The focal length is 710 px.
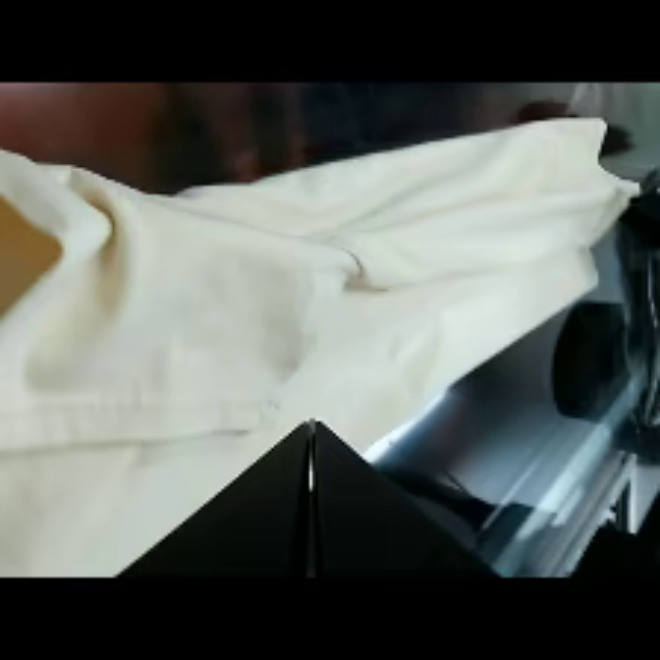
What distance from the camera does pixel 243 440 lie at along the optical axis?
34.6 centimetres

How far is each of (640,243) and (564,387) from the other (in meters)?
0.246

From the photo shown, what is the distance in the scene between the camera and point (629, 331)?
0.867m

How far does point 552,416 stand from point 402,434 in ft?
0.975

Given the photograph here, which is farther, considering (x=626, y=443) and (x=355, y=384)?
(x=626, y=443)

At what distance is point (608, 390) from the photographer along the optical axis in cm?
83.8

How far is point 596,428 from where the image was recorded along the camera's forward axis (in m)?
0.810

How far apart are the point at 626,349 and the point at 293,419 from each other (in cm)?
63.5

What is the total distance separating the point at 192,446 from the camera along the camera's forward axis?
1.060 feet

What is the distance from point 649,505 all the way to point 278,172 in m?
0.951

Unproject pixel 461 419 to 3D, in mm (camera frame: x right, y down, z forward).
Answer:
(119, 61, 548)

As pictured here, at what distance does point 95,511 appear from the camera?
0.292m

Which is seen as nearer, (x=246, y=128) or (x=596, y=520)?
(x=246, y=128)

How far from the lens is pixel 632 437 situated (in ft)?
3.071

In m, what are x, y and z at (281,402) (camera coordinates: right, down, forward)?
(-0.013, 0.031, 0.365)

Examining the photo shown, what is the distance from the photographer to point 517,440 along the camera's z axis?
2.120 feet

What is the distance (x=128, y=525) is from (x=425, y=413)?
0.254 metres

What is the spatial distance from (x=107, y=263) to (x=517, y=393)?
44.3cm

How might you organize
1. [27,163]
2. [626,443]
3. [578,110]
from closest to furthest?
[27,163], [578,110], [626,443]

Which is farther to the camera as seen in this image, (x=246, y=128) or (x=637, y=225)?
(x=637, y=225)

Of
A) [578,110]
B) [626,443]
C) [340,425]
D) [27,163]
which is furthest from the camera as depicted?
[626,443]

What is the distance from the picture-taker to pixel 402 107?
42.8cm

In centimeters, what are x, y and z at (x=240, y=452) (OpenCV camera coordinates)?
(-3.3, 5.4, 34.6)
